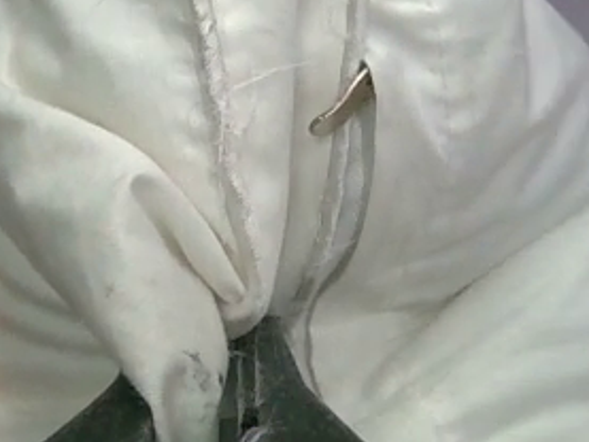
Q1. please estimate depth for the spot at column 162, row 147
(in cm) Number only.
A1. 12

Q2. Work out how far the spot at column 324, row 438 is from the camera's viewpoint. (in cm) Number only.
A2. 9

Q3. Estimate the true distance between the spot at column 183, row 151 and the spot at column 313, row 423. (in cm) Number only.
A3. 4

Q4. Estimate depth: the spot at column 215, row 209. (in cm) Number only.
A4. 12

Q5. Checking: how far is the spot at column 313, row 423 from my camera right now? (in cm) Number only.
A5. 9

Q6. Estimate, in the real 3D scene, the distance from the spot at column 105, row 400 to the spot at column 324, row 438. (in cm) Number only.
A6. 3

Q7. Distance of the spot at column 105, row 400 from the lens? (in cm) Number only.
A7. 10

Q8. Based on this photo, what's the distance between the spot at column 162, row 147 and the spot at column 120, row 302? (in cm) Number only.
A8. 2

